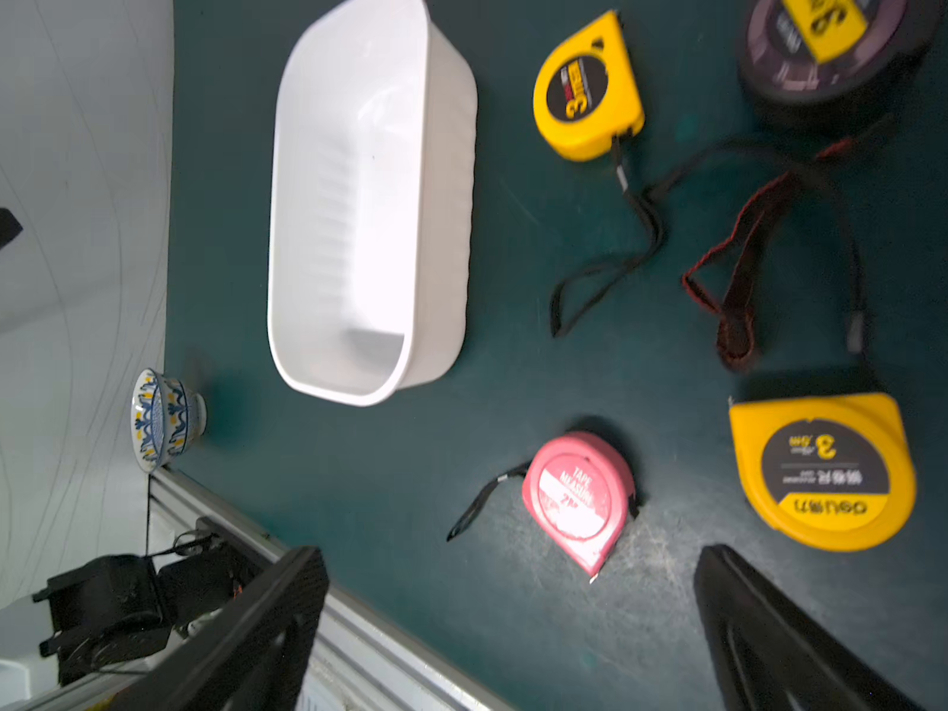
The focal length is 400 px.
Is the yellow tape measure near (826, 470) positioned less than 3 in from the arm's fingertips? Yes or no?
No.
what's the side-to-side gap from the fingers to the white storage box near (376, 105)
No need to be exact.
Left: 4 in.
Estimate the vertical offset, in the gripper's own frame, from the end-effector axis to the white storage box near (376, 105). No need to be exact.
Up: 4 in.
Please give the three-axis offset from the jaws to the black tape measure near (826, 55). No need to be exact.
Right: 5 in, then up: 4 in, then forward: 5 in.
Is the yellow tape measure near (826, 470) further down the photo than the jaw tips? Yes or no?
No.
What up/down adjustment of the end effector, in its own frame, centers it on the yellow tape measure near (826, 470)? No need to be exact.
Down: 1 in.
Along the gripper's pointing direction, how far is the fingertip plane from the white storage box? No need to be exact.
About 13 in.
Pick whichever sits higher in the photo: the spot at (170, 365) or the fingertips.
The spot at (170, 365).
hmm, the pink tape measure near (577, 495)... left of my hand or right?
Right.
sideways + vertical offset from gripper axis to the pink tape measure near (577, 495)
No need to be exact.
Right: 2 in, then down: 3 in.
